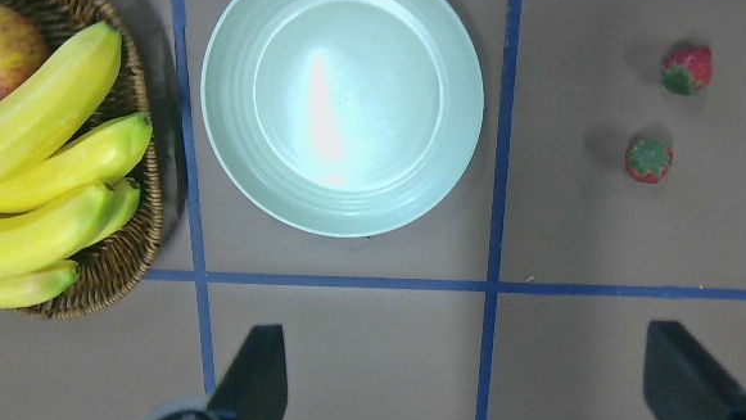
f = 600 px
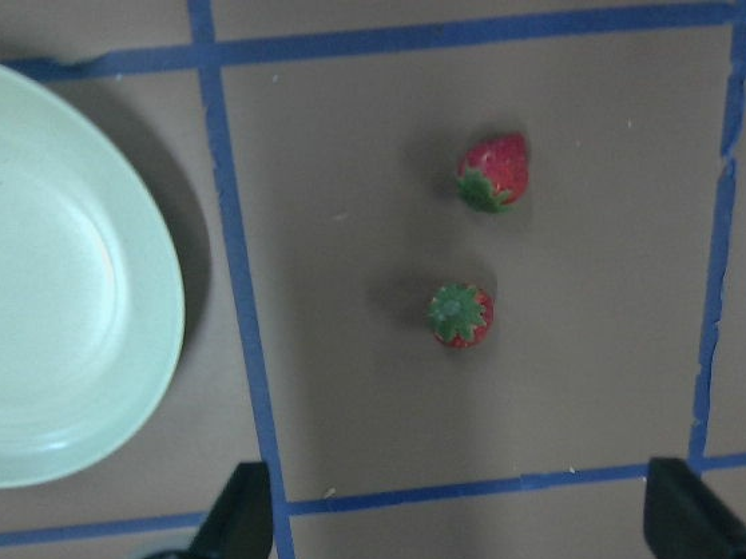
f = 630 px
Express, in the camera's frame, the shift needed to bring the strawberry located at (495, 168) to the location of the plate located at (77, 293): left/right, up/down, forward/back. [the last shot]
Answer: left: 18.9 centimeters, down: 5.2 centimeters, forward: 2.6 centimeters
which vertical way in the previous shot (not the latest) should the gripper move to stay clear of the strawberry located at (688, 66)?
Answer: down
